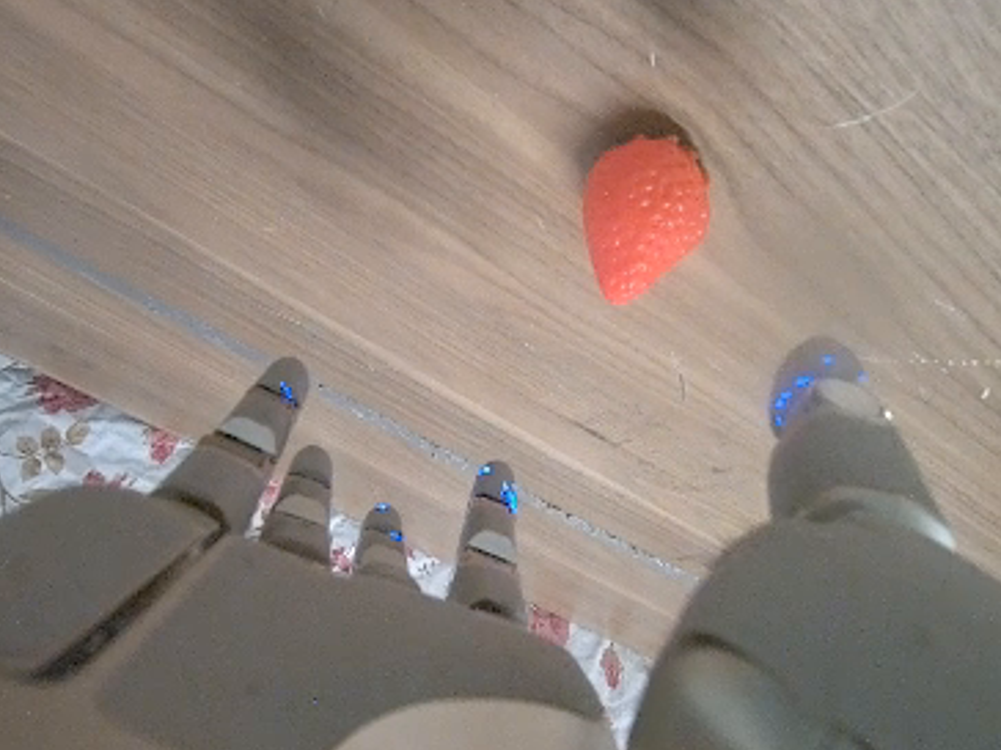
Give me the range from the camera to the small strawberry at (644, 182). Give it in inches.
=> About 7.1 inches.
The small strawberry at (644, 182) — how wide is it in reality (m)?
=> About 0.035 meters.
